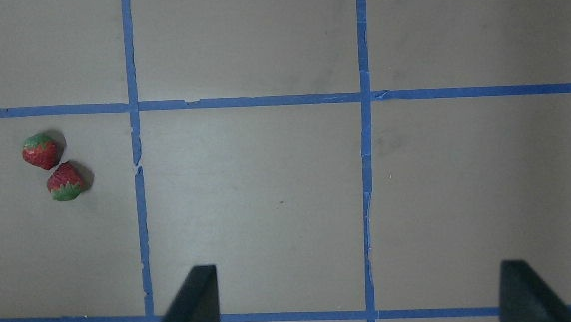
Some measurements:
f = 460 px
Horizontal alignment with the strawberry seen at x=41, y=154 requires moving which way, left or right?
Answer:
left
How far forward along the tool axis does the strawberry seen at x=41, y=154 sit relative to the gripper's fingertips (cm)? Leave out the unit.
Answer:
30.5
